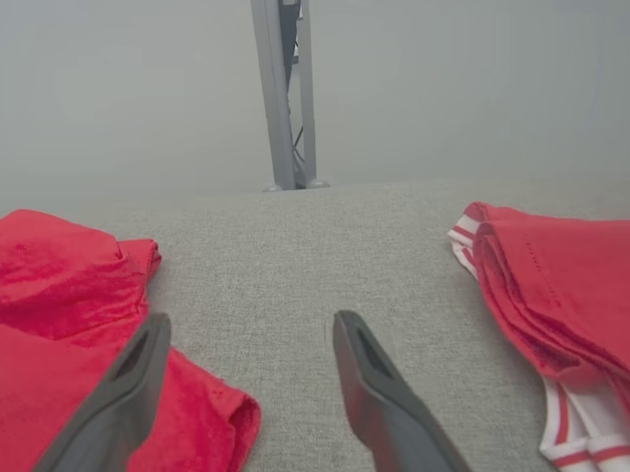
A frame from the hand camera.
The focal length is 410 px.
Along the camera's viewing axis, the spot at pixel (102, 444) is 59 mm out.
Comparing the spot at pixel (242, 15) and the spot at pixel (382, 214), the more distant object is the spot at pixel (242, 15).
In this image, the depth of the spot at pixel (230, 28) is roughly 564 mm.
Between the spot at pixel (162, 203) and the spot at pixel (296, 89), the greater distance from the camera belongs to the spot at pixel (296, 89).
